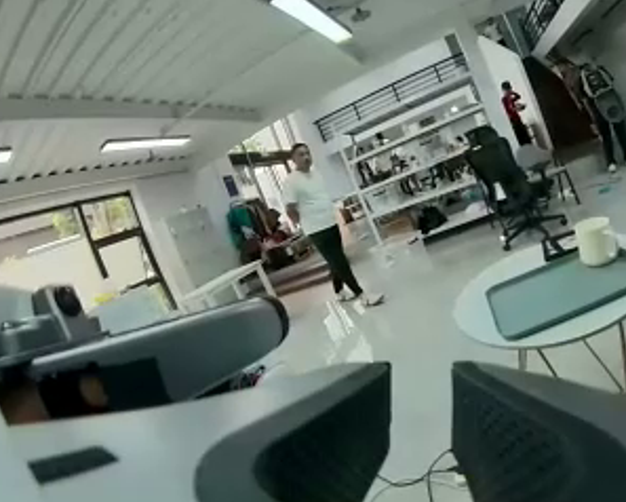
the cup at 595,241 camera distance ... 1.6 ft.
distance camera to the point at 268,192 ... 21.9 ft.
the point at 336,49 camera range ... 12.1 ft.
range the cup at 595,241 to the point at 182,294 ... 18.7 ft.
the point at 336,49–the point at 523,247 distance ... 11.0 ft.
